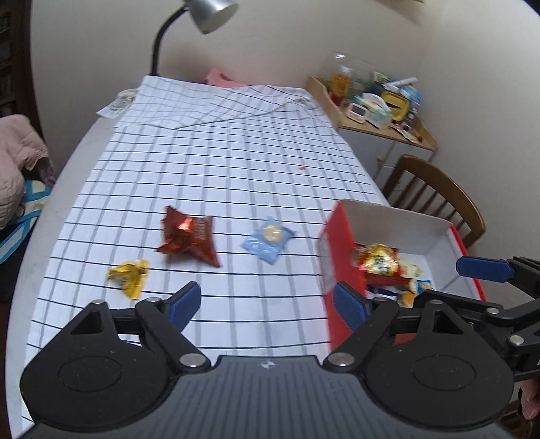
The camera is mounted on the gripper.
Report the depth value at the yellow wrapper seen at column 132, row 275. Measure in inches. approx. 12.2 in
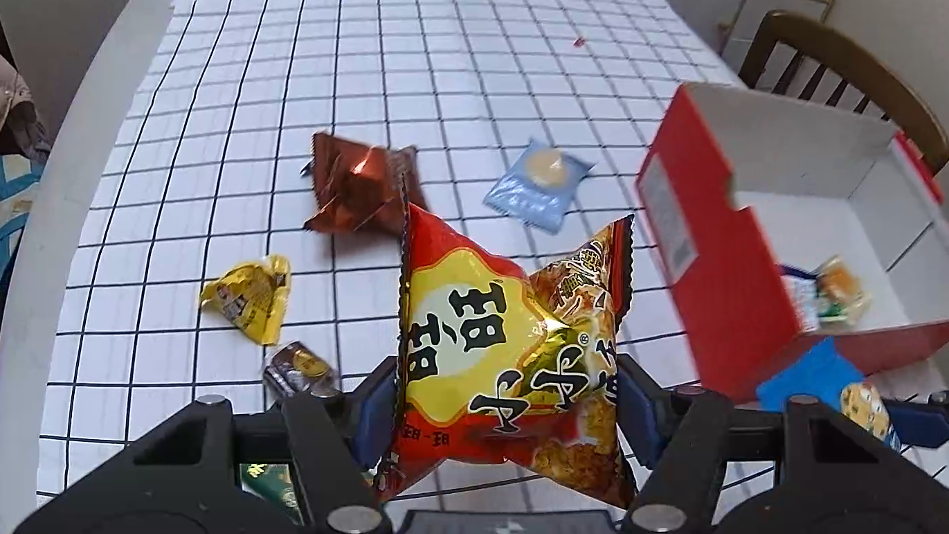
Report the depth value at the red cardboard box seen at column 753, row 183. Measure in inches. approx. 18.0 in
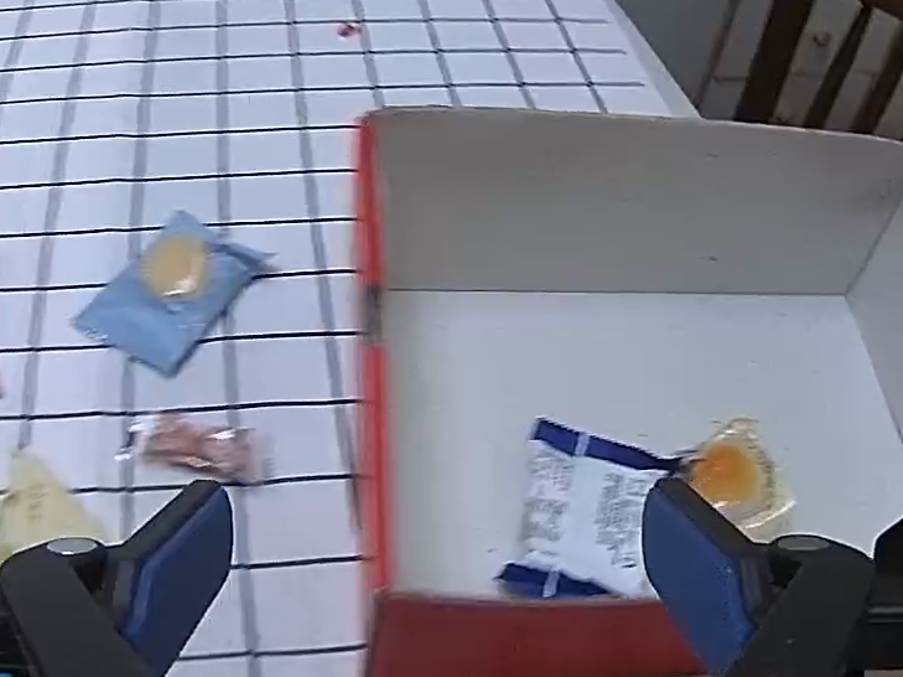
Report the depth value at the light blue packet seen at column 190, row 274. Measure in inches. approx. 17.1 in
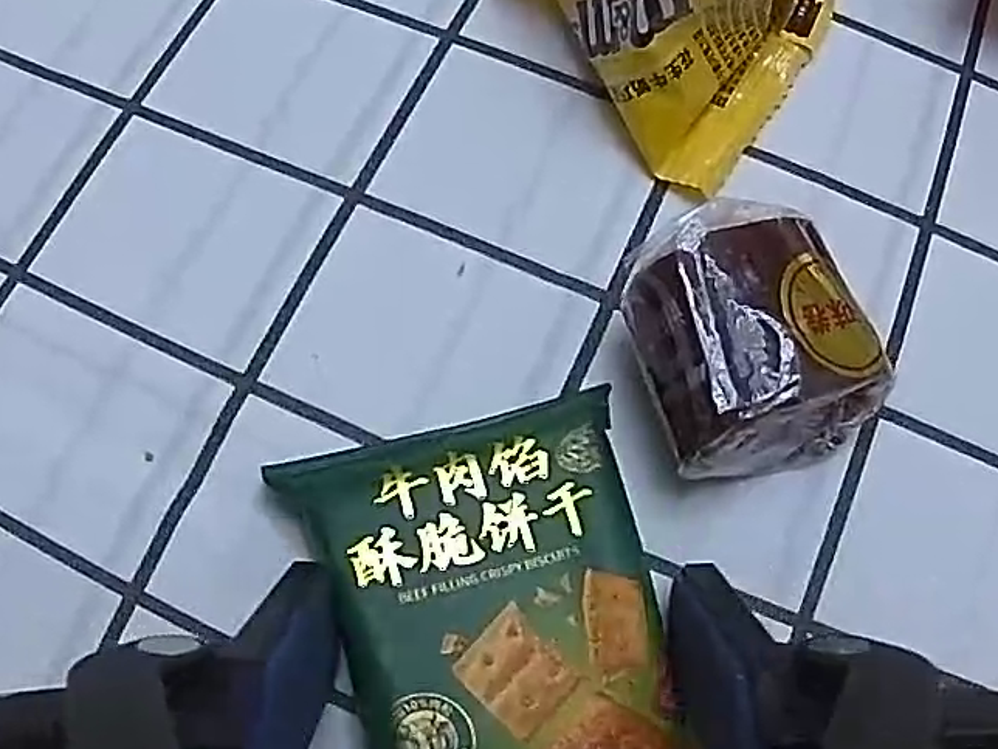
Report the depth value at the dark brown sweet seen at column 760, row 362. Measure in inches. approx. 6.4 in
